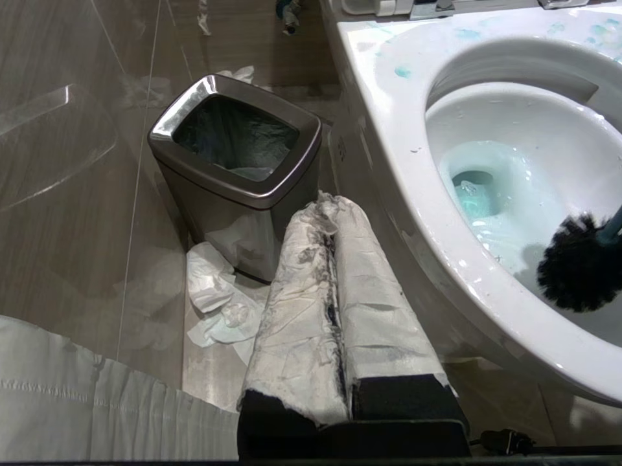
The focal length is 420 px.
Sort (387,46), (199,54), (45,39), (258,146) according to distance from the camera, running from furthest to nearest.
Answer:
(199,54) > (258,146) > (387,46) > (45,39)

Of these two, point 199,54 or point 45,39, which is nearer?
point 45,39

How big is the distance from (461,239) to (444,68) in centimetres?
23.3

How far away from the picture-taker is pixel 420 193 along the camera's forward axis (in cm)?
41.3

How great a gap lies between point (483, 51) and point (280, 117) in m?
0.280

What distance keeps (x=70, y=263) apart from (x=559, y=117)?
605mm

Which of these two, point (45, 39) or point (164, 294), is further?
point (164, 294)

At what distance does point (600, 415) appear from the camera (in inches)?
26.95

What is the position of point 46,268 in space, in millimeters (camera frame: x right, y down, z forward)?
(-201, 27, 311)

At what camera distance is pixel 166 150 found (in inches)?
22.67

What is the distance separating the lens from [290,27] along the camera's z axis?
912 mm

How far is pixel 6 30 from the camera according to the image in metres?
0.287

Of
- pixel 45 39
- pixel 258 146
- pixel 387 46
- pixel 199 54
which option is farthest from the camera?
pixel 199 54

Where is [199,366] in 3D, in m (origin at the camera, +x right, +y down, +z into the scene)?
(-0.185, 0.223, 0.698)

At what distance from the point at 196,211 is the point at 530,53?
505 mm

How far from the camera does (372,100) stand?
47.2 cm

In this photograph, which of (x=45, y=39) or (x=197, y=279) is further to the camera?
(x=197, y=279)

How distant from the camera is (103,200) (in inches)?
17.15

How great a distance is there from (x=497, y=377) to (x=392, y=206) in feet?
1.458

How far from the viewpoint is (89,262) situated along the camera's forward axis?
0.387 meters

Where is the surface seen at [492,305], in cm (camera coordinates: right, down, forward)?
(15.0, 5.9, 35.8)

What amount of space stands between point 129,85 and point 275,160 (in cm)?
24.7

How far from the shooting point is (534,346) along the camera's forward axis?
347mm
